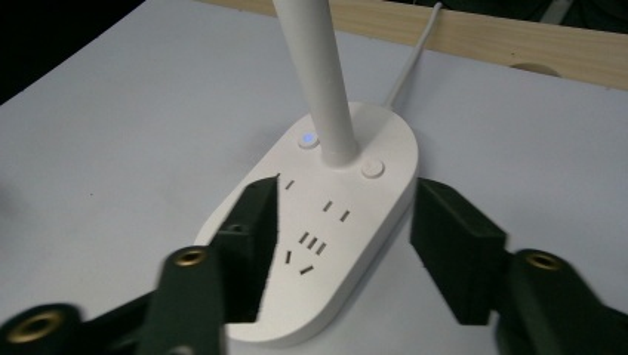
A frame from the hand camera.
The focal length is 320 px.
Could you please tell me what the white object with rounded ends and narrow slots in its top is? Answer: It is a base with built-in power outlets and an upright post.
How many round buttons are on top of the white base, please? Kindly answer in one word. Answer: Two
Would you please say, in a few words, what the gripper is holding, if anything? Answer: Nothing, it is empty.
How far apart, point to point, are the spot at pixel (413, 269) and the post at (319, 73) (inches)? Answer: 5.0 in.
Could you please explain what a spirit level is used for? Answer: A spirit level is used to check whether a surface is perfectly horizontal or vertical.
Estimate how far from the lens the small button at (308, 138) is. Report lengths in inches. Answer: 9.0 in.
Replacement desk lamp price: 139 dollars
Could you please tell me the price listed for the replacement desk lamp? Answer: The listed price is 139 dollars.
